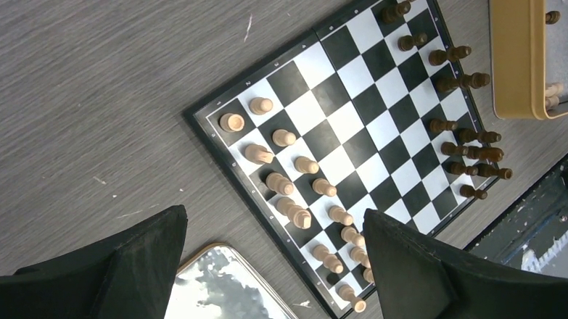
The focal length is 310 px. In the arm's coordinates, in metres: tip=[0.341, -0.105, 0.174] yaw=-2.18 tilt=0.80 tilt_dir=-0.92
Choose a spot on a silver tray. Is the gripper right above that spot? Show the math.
Silver tray: pixel (226, 311)
Where the gripper would land: (225, 175)
Error right in the picture ≈ 0.000 m
Error up in the picture ≈ -0.141 m
Picture right, in the arm's axes = (cos(yaw), sin(yaw)) = (cos(-2.18), sin(-2.18)) = (-0.572, -0.820)
Picture up, in the arm's axes = (-sin(yaw), cos(yaw)) = (0.820, -0.572)
Move = error right · picture right + error up · picture up = 0.000 · (-0.572, -0.820) + (-0.141) · (0.820, -0.572) = (-0.116, 0.081) m
Target = tip + move = (0.341, -0.105) + (-0.116, 0.081) = (0.225, -0.024) m
Length of the move = √((-0.116)² + 0.081²) = 0.141 m
Lined up (within 0.02 m)? 0.141 ≥ 0.02, so no
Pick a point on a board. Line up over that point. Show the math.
Board: pixel (357, 99)
Where the gripper would land: (225, 175)
Error right in the picture ≈ 0.131 m
Error up in the picture ≈ 0.073 m
Picture right, in the arm's axes = (cos(yaw), sin(yaw)) = (cos(-2.18), sin(-2.18)) = (-0.572, -0.820)
Picture up, in the arm's axes = (-sin(yaw), cos(yaw)) = (0.820, -0.572)
Move = error right · picture right + error up · picture up = 0.131 · (-0.572, -0.820) + 0.073 · (0.820, -0.572) = (-0.015, -0.149) m
Target = tip + move = (0.341, -0.105) + (-0.015, -0.149) = (0.326, -0.254) m
Length of the move = √((-0.015)² + (-0.149)²) = 0.150 m
Lined up to begin with (within 0.02 m)? 0.150 ≥ 0.02, so no
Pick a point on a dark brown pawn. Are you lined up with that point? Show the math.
Dark brown pawn: pixel (468, 191)
Where the gripper would land: (225, 175)
Error right in the picture ≈ 0.287 m
Error up in the picture ≈ -0.027 m
Picture right, in the arm's axes = (cos(yaw), sin(yaw)) = (cos(-2.18), sin(-2.18)) = (-0.572, -0.820)
Picture up, in the arm's axes = (-sin(yaw), cos(yaw)) = (0.820, -0.572)
Move = error right · picture right + error up · picture up = 0.287 · (-0.572, -0.820) + (-0.027) · (0.820, -0.572) = (-0.186, -0.220) m
Target = tip + move = (0.341, -0.105) + (-0.186, -0.220) = (0.155, -0.325) m
Length of the move = √((-0.186)² + (-0.220)²) = 0.288 m
Lined up (within 0.02 m)? 0.288 ≥ 0.02, so no
